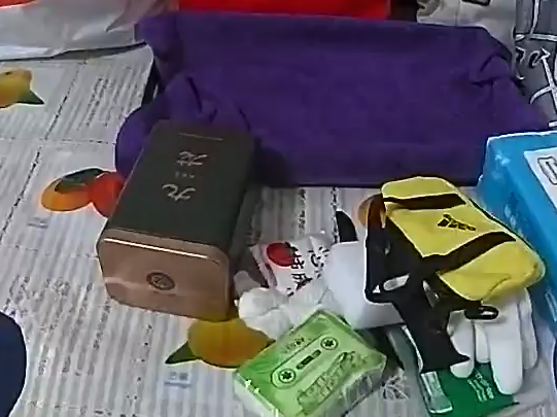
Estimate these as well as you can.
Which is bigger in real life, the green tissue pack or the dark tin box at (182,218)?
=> the dark tin box
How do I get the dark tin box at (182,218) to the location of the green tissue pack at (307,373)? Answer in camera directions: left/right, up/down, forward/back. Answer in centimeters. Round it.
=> 7 cm to the right, 8 cm down and 4 cm back
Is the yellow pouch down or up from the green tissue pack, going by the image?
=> up
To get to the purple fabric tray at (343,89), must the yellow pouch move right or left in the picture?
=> left
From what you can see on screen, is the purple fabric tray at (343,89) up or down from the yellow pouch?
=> up
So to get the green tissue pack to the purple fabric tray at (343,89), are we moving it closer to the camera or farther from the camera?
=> farther
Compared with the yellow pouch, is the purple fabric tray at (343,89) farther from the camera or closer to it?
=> farther
